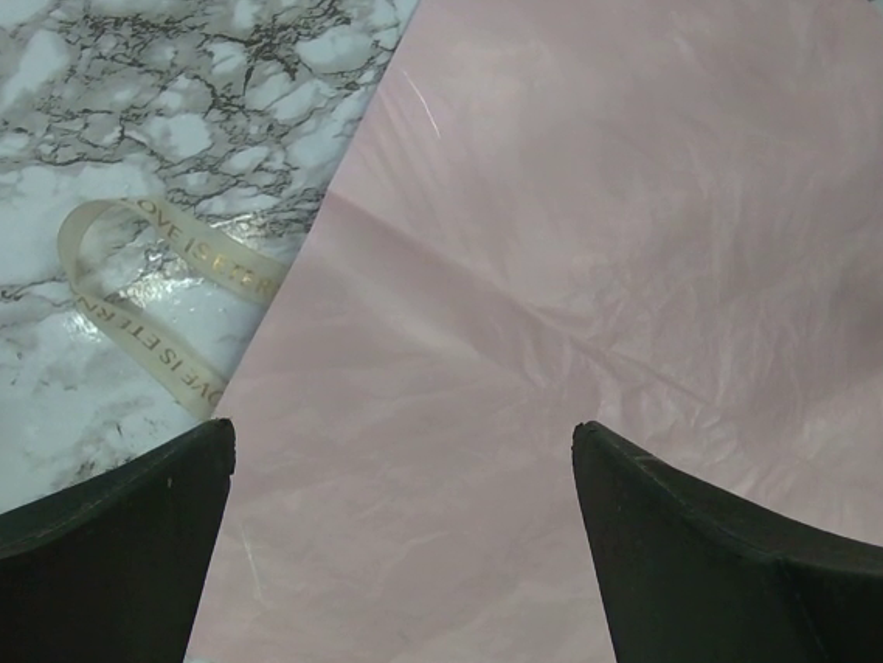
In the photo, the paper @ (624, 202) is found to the right of the gripper.
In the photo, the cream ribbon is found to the left of the gripper.
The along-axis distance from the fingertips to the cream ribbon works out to 6.4 inches.
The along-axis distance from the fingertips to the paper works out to 9.2 inches.
